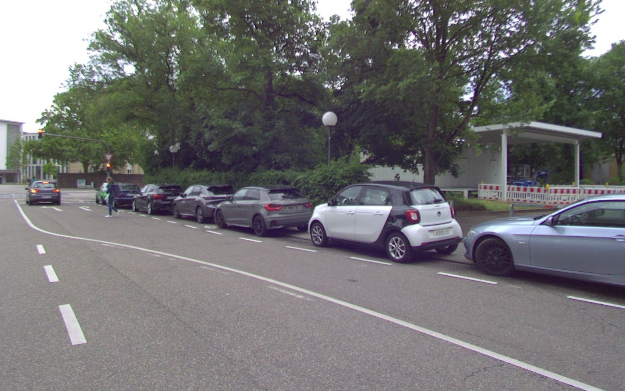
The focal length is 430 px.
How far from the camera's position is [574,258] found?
258 inches

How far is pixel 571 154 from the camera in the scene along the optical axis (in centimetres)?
3956

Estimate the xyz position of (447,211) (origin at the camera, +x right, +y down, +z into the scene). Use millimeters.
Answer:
(2698, 298, 8858)

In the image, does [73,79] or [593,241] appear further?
[73,79]

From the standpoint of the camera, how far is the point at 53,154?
65216 millimetres

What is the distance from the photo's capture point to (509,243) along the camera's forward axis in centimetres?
734

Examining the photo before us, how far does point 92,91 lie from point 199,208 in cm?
2086

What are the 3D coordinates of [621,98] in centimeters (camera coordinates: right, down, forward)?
(2510, -774, 3632)

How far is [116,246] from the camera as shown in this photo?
9.93 metres

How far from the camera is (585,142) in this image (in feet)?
119

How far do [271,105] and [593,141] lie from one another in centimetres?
2872

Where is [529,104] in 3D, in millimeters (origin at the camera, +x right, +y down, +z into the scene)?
(7947, -3281, 16230)

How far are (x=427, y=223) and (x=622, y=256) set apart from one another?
3.06 meters

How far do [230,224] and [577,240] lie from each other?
9512 millimetres

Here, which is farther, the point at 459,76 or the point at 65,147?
the point at 65,147

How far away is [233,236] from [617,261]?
8901mm

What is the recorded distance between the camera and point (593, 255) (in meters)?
6.37

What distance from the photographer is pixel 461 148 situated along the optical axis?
761 inches

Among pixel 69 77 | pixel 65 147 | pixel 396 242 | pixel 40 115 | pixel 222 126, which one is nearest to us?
pixel 396 242

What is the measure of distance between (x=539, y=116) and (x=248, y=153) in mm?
12010

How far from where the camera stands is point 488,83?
640 inches

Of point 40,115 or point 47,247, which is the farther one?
point 40,115

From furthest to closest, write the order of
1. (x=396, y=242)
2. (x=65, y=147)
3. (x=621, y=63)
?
(x=65, y=147) → (x=621, y=63) → (x=396, y=242)
